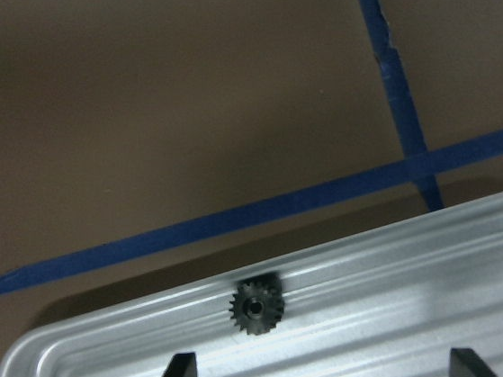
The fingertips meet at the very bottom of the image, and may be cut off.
Aiming the tool tip at the small dark gear @ (x=256, y=309) without moving forward requires 0.026 m to the left and 0.015 m up.
The forward offset of the small dark gear @ (x=256, y=309) from the gripper's fingertips along the gripper's axis is 0.016 m.
